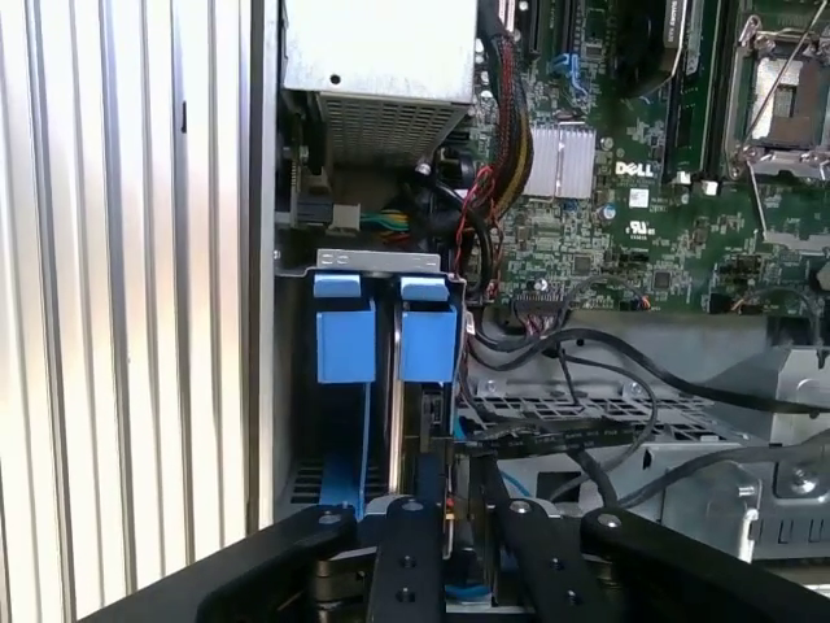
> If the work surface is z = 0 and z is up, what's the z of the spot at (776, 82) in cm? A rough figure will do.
Its height is 4 centimeters.
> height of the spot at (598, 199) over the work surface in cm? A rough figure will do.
Its height is 3 centimeters.
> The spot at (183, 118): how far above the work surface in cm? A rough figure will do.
It's 0 centimeters up.
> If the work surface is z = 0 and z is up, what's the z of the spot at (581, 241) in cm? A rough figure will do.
It's 3 centimeters up.
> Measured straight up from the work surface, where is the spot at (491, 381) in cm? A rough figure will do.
Its height is 2 centimeters.
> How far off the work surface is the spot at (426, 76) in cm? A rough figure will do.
It's 17 centimeters up.
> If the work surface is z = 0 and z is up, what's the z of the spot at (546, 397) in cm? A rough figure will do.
Its height is 2 centimeters.
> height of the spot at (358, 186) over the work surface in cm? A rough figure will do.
Its height is 3 centimeters.
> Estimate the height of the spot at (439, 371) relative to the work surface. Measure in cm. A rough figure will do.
Its height is 16 centimeters.
